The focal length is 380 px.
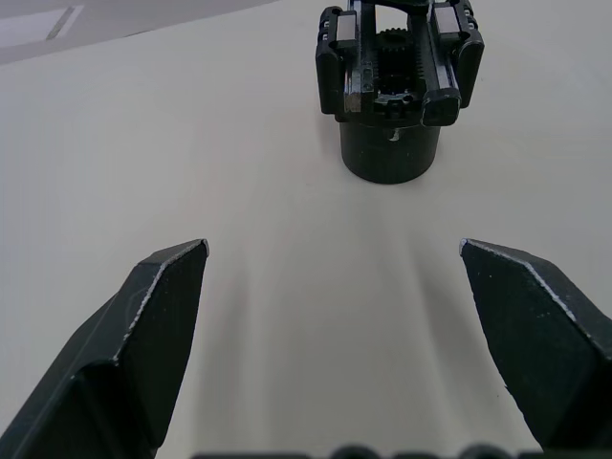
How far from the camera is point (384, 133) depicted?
0.507ft

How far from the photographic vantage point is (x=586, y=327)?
0.197 ft

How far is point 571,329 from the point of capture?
2.43 inches

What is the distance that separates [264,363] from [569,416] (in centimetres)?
9.7

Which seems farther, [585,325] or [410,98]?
[410,98]

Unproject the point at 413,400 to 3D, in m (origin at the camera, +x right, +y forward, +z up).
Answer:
(0.036, 0.122, -0.057)

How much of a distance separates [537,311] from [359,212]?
0.106m

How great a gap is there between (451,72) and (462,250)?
0.222 ft

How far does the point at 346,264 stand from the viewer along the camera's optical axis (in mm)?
157

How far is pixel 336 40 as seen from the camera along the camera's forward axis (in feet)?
0.456

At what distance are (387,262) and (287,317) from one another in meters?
0.046

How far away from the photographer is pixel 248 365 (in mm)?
138

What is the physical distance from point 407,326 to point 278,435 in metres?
0.058

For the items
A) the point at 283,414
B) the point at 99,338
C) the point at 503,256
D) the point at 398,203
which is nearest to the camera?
the point at 99,338

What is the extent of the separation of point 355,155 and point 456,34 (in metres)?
0.063

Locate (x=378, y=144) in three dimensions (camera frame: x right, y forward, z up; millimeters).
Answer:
(31, 162, 35)

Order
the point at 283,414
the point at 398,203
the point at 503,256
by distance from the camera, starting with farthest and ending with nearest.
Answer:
the point at 398,203 → the point at 283,414 → the point at 503,256

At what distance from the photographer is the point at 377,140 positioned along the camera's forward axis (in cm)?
16.0

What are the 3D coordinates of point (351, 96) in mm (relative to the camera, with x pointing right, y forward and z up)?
(16, 132, 46)

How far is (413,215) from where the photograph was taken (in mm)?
166

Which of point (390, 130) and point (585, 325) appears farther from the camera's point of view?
point (390, 130)

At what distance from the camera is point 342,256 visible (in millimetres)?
159
